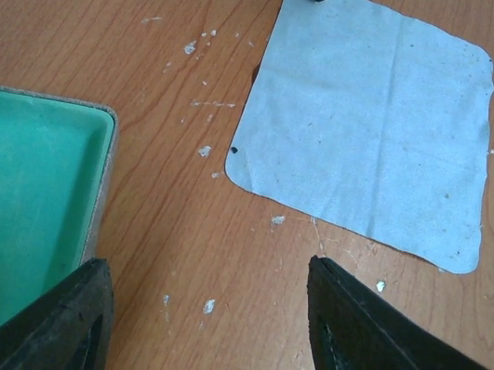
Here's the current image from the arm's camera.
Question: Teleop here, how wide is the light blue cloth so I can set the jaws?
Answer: 13.4 centimeters

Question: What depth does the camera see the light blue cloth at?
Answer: 19.0 centimeters

